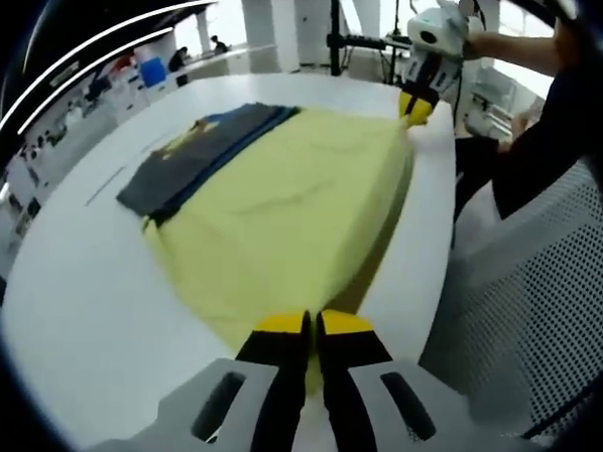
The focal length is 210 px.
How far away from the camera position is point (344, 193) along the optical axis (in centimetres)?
22.2

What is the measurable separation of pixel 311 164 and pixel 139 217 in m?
0.243

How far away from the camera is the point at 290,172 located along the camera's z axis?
0.253m

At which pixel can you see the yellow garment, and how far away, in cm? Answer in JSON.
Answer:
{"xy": [282, 214], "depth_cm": 21.2}

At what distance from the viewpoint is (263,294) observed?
0.521ft

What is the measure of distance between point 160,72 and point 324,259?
2850 millimetres

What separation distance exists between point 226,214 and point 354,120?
0.267 metres

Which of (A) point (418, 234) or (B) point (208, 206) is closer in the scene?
(A) point (418, 234)

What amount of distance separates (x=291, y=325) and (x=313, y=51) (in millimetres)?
5270

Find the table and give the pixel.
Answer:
(81, 315)

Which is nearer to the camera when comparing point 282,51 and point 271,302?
point 271,302

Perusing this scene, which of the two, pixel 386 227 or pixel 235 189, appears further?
pixel 235 189

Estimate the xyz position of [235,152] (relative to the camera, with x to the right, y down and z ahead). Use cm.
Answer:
(-9.8, -10.7, 29.1)

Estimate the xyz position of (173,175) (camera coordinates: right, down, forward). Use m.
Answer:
(-0.191, -0.073, 0.273)

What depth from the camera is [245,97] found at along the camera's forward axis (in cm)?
48.2

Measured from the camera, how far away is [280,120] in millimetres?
346

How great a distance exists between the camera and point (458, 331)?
0.396 ft

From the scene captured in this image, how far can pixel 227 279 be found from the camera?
16.9 centimetres

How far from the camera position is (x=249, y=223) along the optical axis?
208mm
